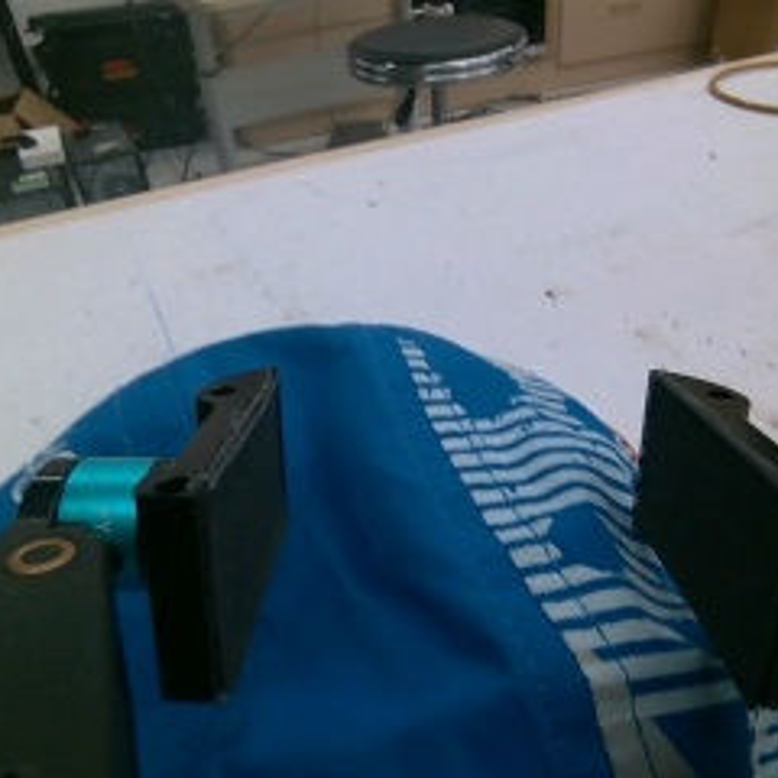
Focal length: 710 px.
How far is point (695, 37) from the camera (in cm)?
294.9
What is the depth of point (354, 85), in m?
2.011
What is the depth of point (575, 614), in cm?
11.8
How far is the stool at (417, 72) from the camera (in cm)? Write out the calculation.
Real size ≈ 27.4 cm
Endpoints: (356, 79), (517, 63)
Size in the image = sqrt((517 - 356)^2 + (79 - 63)^2) = 162 px
Depth = focal length * real size / size in the image = 710 * 27.4 / 162 = 120.1 cm
